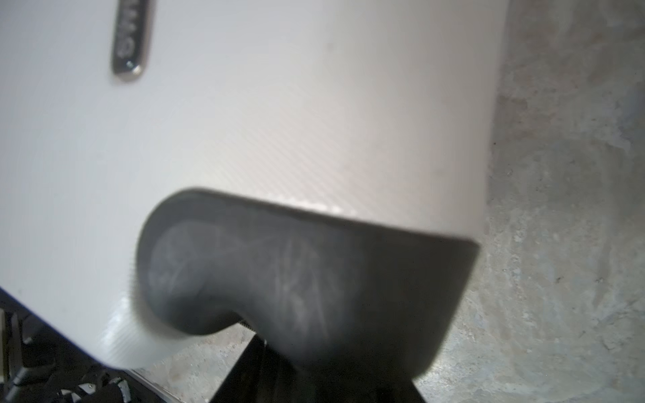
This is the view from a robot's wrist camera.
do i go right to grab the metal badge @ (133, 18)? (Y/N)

N.

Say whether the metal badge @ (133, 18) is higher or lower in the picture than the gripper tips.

Higher.

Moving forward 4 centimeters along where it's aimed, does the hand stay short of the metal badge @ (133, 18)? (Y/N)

N.

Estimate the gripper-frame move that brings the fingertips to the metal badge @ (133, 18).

5.0 centimeters left, 10.6 centimeters up, 2.2 centimeters forward.

